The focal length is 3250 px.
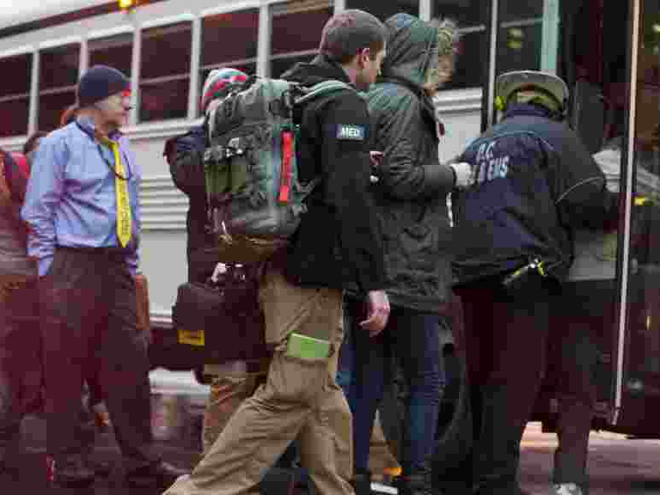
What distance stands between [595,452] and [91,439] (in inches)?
128

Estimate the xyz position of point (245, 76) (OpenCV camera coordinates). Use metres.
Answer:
(-0.32, -0.64, 12.28)

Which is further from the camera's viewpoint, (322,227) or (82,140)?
(82,140)

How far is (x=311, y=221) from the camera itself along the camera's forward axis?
10.6 m

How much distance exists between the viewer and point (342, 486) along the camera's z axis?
35.9 ft

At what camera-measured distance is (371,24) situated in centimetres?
1150

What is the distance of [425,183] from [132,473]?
2704 mm

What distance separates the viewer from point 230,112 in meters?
10.6

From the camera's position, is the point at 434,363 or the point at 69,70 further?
the point at 69,70

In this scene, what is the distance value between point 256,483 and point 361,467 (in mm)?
1954

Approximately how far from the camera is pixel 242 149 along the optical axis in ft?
34.0

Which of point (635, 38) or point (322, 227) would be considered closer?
point (322, 227)

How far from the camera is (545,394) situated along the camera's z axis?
13829mm

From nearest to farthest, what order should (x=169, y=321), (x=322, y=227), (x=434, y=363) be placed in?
1. (x=322, y=227)
2. (x=434, y=363)
3. (x=169, y=321)

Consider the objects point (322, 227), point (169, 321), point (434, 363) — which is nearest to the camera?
point (322, 227)

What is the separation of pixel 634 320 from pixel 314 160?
9.16ft

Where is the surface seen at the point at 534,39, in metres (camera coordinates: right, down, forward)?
(0.87, -0.88, 13.82)

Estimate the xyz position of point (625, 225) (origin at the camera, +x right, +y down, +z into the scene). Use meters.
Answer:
(1.16, -0.09, 12.80)

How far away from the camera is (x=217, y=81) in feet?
40.3

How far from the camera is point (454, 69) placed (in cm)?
1516

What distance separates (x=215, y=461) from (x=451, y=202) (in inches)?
131

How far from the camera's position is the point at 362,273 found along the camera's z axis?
1062cm

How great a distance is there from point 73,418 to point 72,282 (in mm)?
588
